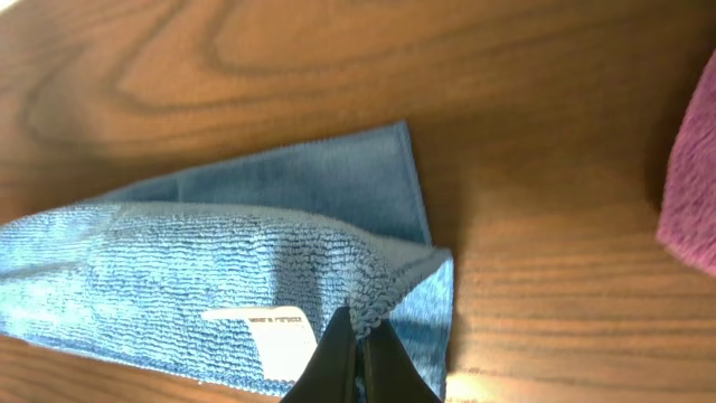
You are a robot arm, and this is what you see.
### How far do you reckon pixel (x=634, y=136) is from pixel (x=473, y=260)?
Options: 73 mm | 35 mm
73 mm

### Compute the depth of pixel (x=634, y=136) in camera coordinates.
Options: 128 mm | 197 mm | 84 mm | 302 mm
128 mm

### Pixel (x=442, y=327) — depth?
Options: 1049 mm | 154 mm | 553 mm | 292 mm
154 mm

### Can you estimate how far pixel (x=442, y=327) is from pixel (x=503, y=269)?
Options: 8 mm | 36 mm | 17 mm
36 mm

### How far does pixel (x=355, y=166) lie from the point of view of this shot?
Options: 171 mm | 111 mm | 72 mm
171 mm

### How far into the scene is pixel (x=503, y=269), counting from the camera?
Options: 147 mm | 93 mm | 231 mm | 363 mm
147 mm

### what is distance of pixel (x=497, y=76) to the camera
Options: 234 mm | 147 mm
147 mm

### distance from camera to pixel (x=491, y=268)?
Options: 285 mm | 149 mm | 547 mm | 78 mm
149 mm

